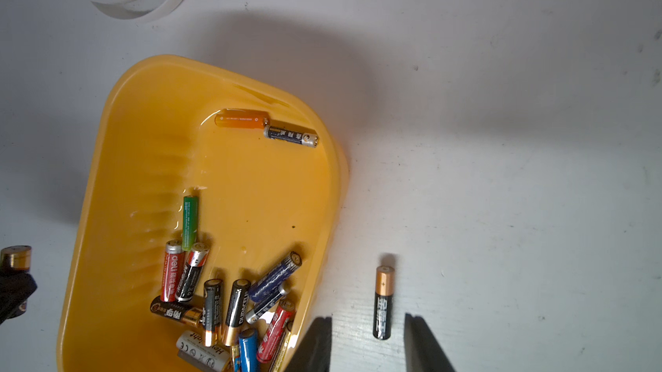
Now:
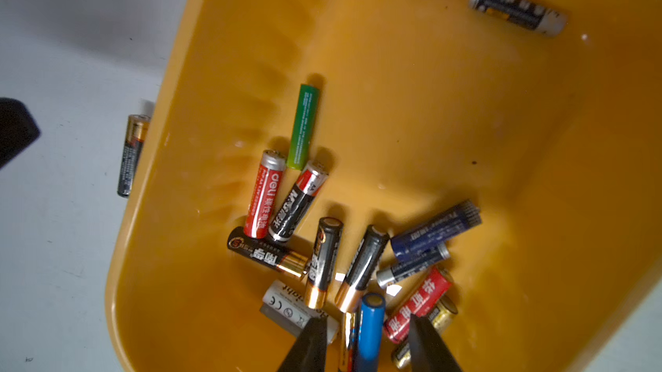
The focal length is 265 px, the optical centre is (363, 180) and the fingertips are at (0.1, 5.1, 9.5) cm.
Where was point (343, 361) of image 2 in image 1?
out of view
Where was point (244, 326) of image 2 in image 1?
[165, 368]
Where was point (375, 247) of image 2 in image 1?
[237, 294]
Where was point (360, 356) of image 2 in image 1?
out of view
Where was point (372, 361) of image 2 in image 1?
out of view
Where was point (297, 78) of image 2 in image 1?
[183, 192]
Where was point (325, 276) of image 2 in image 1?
[213, 321]
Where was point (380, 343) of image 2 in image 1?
[257, 365]
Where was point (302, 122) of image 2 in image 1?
[186, 220]
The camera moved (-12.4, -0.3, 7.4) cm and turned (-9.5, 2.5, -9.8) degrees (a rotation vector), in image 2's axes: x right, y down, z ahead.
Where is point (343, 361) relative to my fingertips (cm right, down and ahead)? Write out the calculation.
In image 1: out of view, so can't triangulate
Depth ≈ 15.4 cm
Right of the camera ≈ -1.1 cm
Down from the camera ≈ 9.9 cm
Offset = (right, down, depth) − fingertips = (-1.1, 9.9, 15.4) − (0.1, 5.1, 9.5) = (-1.2, 4.8, 5.9) cm
If I closed now, would that point be between the fingertips? no
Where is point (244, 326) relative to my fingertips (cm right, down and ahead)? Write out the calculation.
In image 1: (165, 368)
Lens distortion: small
Without the rotation = (165, 368) rotated by (9.5, -2.5, 9.8) degrees = (140, 280)
Parallax in x = 140 − 244 = -104 px
Pixels from centre = 140 − 363 = -223 px
Depth = (focal length × move right − pixels from centre × move ahead) / parallax = (265 × (-12.4) − (-223) × 7.4) / (-104) = (-3286 − (-1650.2)) / (-104) = -1635.8 / (-104) = 15.7 cm
Right of the camera ≈ -7.1 cm
Down from the camera ≈ 8.0 cm
Offset = (right, down, depth) − fingertips = (-7.1, 8.0, 15.7) − (0.1, 5.1, 9.5) = (-7.2, 2.9, 6.2) cm
If I closed now, would that point be between the fingertips? no
